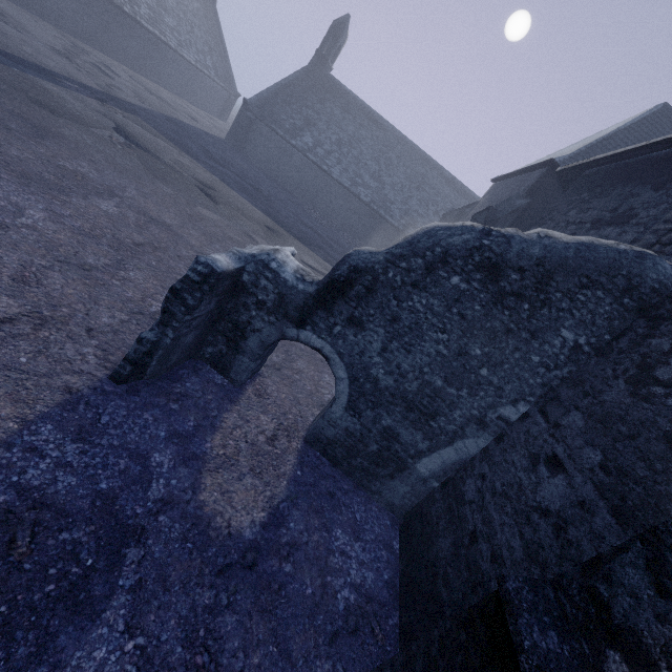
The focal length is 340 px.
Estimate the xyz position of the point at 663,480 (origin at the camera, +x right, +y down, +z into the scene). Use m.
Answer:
(2.43, 1.07, 2.50)

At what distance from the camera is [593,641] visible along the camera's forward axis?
53.9 inches

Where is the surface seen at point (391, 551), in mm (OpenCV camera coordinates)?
(735, 2877, 4480)

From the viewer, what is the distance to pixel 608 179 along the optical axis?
790 cm

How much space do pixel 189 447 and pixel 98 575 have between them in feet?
4.62

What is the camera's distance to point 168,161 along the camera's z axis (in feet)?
40.0

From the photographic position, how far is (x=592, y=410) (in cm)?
341

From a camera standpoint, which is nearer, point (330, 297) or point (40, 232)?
point (330, 297)

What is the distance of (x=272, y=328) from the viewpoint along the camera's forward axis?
15.4 ft

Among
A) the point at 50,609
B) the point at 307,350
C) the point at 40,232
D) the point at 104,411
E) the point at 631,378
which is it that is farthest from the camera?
the point at 307,350

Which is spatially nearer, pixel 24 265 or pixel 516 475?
pixel 516 475

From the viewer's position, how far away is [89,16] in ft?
66.7

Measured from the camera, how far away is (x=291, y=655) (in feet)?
9.51

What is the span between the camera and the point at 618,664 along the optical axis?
1.27m

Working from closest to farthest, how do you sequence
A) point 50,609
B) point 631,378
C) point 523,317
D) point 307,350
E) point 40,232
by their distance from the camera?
point 50,609
point 631,378
point 523,317
point 40,232
point 307,350

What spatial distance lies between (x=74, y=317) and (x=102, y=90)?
15.6 m

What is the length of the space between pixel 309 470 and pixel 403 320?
2.46 m

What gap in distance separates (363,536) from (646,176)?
27.6ft

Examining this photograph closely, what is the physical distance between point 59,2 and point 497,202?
26070 millimetres

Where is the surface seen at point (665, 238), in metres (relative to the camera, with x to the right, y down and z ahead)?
(4.02, -1.19, 4.10)

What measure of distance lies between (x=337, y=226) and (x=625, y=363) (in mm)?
25308

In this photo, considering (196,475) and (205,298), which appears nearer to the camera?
(196,475)

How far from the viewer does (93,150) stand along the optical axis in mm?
8719
